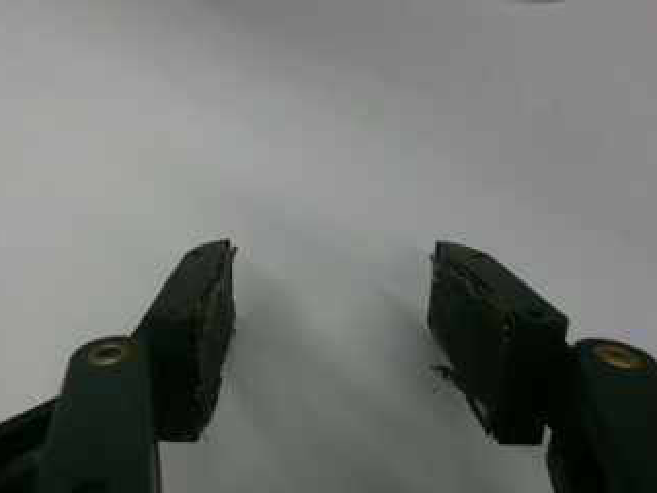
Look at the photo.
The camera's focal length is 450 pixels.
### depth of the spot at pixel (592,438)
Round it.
about 2 inches

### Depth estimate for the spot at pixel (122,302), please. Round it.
about 4 inches

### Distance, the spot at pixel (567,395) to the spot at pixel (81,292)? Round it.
about 4 inches

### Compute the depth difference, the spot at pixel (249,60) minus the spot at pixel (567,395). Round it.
about 4 inches

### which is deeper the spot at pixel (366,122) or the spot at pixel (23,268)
the spot at pixel (366,122)

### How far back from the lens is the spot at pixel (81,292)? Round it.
about 4 inches

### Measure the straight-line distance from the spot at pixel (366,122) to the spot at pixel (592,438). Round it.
about 4 inches

